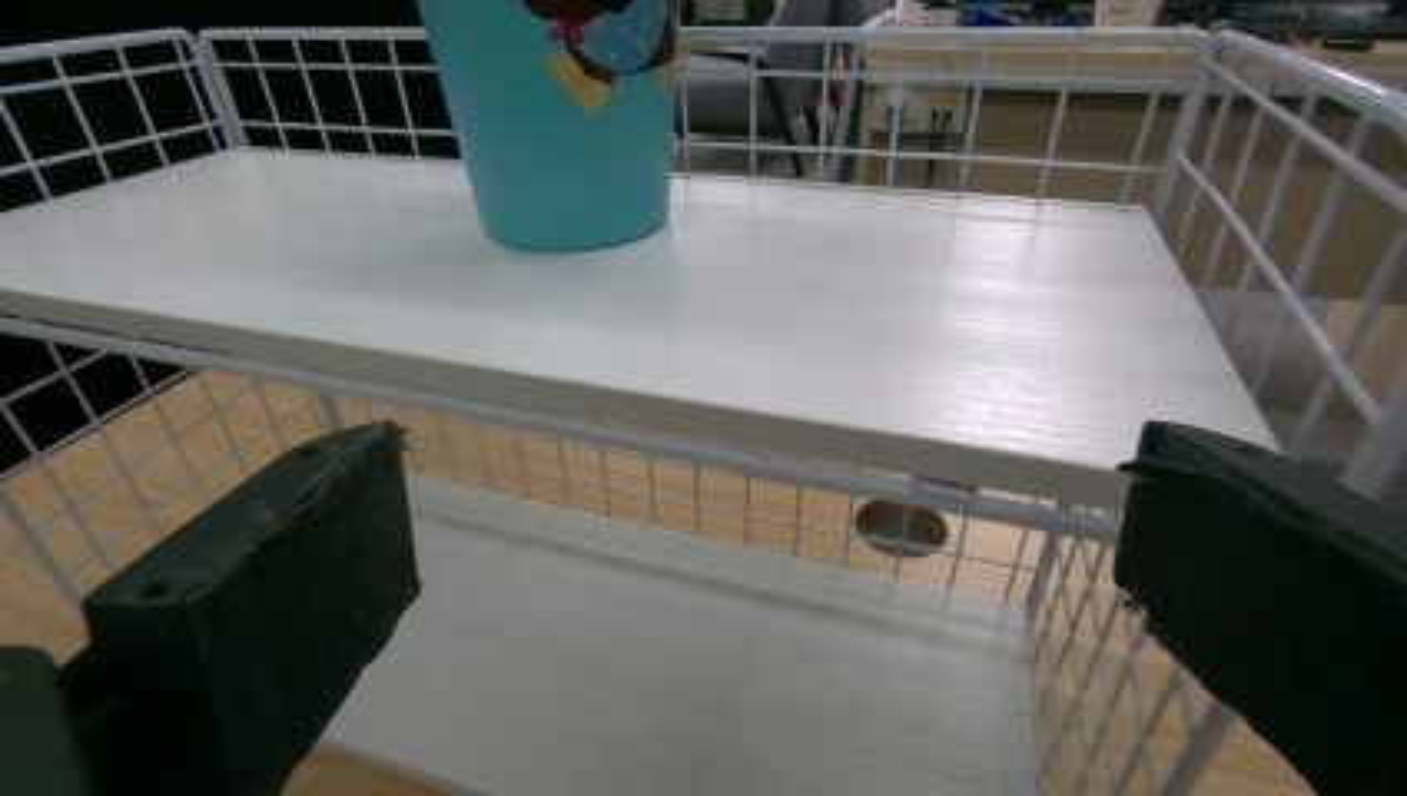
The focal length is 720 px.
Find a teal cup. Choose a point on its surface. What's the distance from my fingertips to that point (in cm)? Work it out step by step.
Where the fingertips would meet: at (758, 453), depth ~ 11.2 cm
Teal cup: at (552, 114), depth ~ 18.7 cm
Ahead = object depth - fingertip depth = 18.7 - 11.2 = 7.5 cm
Right of the fingertips ~ -4.8 cm
Down from the fingertips ~ -8.3 cm
Total distance = sqrt(ahead**2 + right**2 + down**2) = sqrt(7.5**2 + (-4.8)**2 + (-8.3)**2) = 12.2 cm
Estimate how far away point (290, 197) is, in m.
0.276
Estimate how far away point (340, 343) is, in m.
0.171
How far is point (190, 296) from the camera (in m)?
0.199
